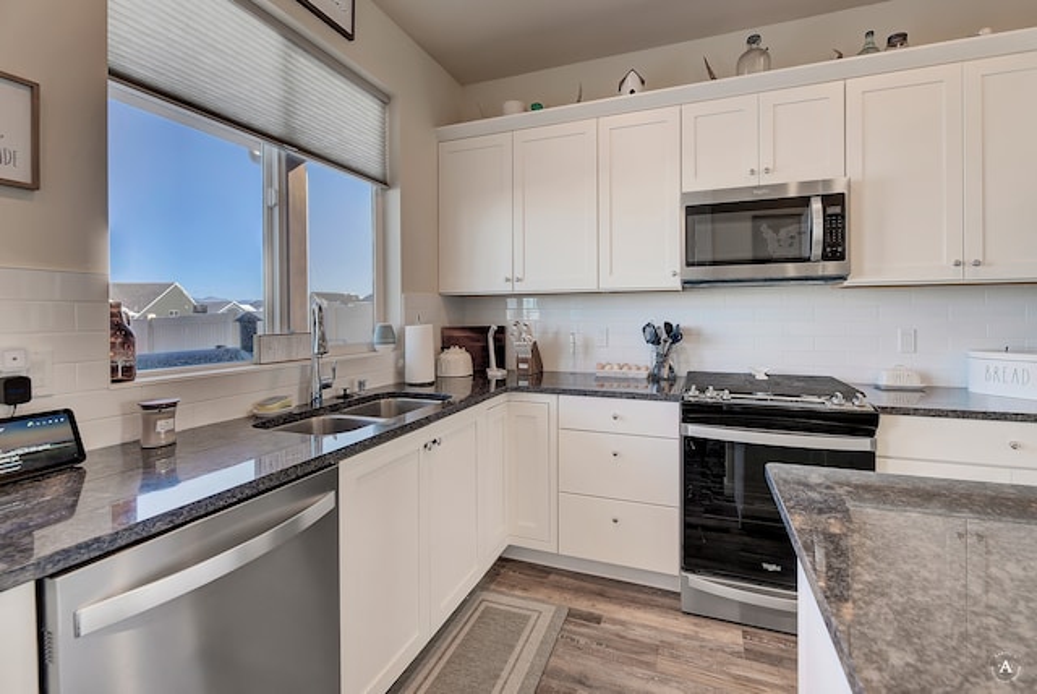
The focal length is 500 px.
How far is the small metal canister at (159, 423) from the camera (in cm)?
138.8
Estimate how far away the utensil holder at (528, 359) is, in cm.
294.5
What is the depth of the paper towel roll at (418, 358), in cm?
261.5
